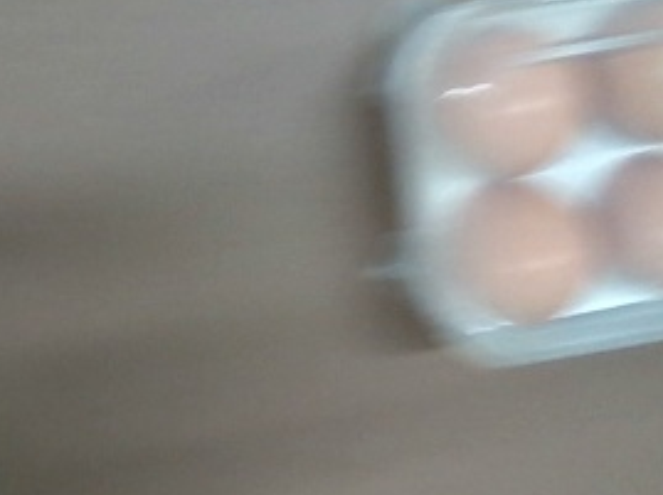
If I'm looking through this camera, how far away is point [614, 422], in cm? 33.9 cm.
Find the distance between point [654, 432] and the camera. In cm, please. It's roughly 34.2 cm from the lens.
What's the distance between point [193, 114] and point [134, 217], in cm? Just about 3.7 cm.
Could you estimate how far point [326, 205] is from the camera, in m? Estimated at 0.304 m.
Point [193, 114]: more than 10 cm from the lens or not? Yes
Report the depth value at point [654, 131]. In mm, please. It's 287 mm away.
